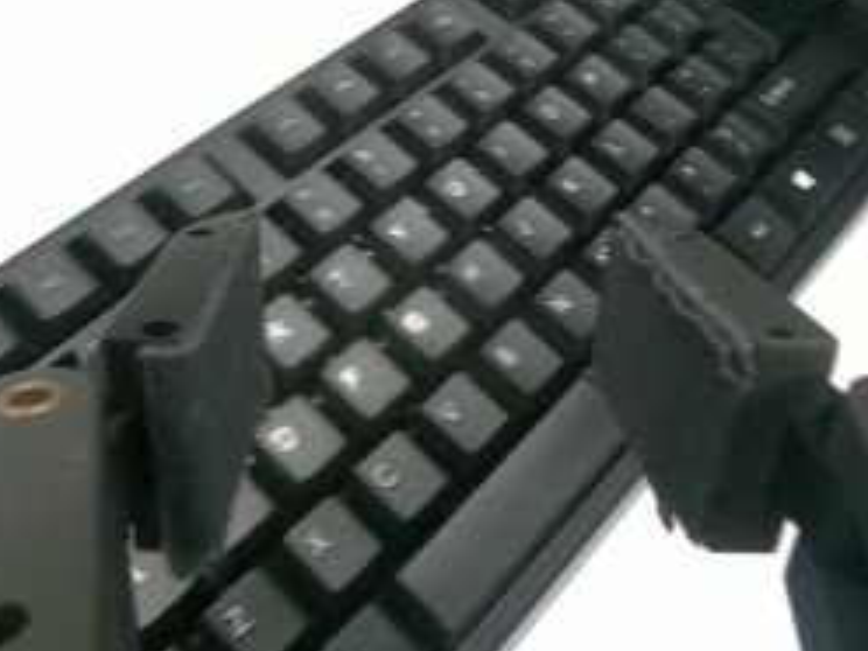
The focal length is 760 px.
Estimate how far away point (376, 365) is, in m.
0.16
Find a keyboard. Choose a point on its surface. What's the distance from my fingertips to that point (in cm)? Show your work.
Where the fingertips would meet: at (415, 309), depth ≈ 10.8 cm
Keyboard: at (614, 75), depth ≈ 20.4 cm
Forward = object depth - fingertip depth = 20.4 - 10.8 = 9.6 cm
Right of the fingertips ≈ 5.8 cm
Down from the fingertips ≈ -6.8 cm
Total distance = √(forward² + right² + down²) = √(9.6² + 5.8² + (-6.8)²) = 13.1 cm
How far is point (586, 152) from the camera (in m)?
0.19
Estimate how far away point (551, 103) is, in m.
0.20
